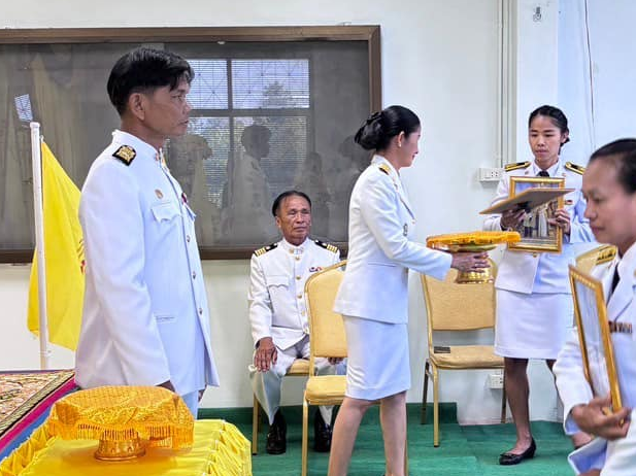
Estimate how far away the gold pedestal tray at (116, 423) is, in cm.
223.6
